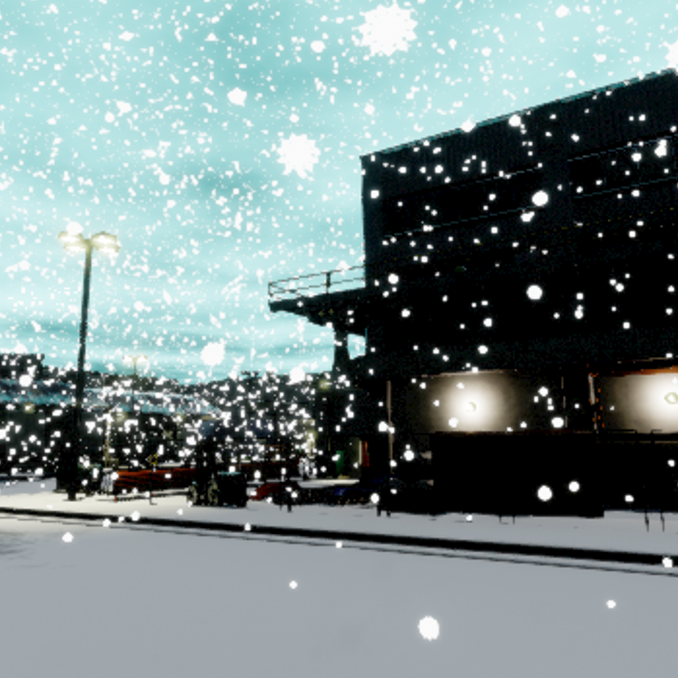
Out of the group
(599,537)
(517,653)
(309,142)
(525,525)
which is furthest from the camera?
(525,525)

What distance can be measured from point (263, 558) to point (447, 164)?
19415 mm

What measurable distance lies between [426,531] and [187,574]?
17.8 feet

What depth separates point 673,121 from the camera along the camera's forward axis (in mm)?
22154

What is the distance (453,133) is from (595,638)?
22840 millimetres

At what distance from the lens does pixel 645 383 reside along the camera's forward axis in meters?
21.7

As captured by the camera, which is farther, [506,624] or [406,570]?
[406,570]

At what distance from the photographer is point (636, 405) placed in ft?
71.4

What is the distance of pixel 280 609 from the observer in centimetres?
873

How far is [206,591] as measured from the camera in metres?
9.77

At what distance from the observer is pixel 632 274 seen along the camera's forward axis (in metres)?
22.1

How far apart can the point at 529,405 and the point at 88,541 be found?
1584 centimetres

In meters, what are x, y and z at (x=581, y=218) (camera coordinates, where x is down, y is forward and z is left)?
(-4.61, 23.40, -9.12)

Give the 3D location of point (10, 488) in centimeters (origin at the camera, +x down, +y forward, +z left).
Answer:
(804, 3404, 1794)

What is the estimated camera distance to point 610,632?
7562 millimetres

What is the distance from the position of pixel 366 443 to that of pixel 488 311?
13917 mm

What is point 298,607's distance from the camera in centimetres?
881

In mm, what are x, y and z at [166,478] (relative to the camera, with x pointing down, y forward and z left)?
(5969, 27194, 7521)

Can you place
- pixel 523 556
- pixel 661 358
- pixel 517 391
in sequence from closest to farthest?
pixel 523 556 < pixel 661 358 < pixel 517 391

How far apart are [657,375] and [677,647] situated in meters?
16.4

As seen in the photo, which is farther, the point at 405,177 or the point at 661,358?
the point at 405,177

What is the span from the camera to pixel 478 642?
7219mm

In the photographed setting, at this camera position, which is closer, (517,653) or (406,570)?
(517,653)
